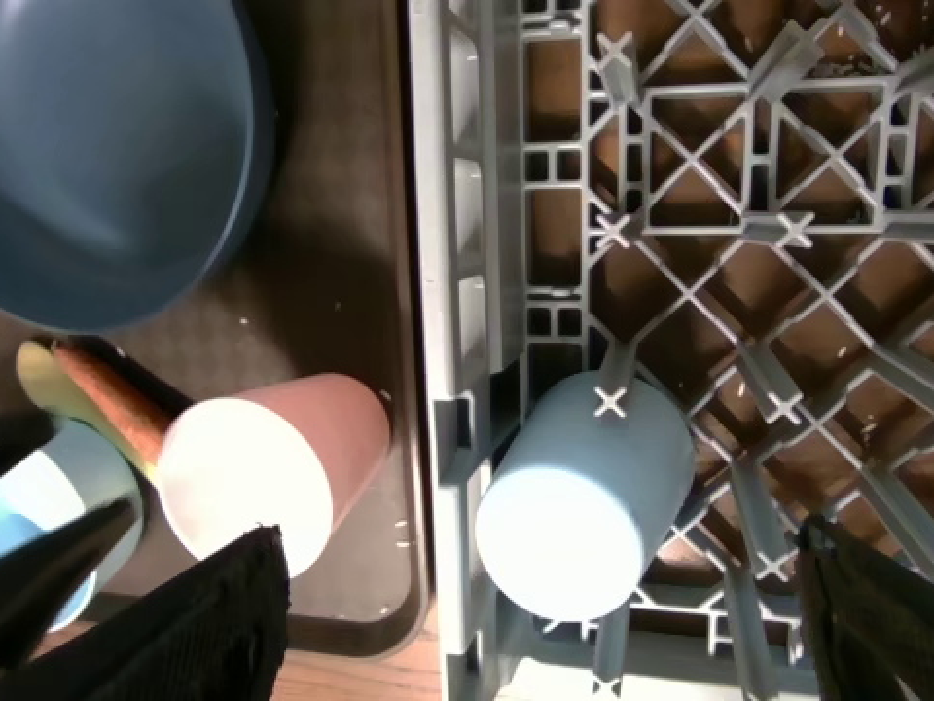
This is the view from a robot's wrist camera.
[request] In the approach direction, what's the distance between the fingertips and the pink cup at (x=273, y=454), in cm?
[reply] 12.8 cm
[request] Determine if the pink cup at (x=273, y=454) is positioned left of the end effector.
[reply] yes
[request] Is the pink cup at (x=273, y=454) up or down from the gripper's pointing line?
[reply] down
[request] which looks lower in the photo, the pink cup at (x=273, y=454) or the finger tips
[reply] the finger tips
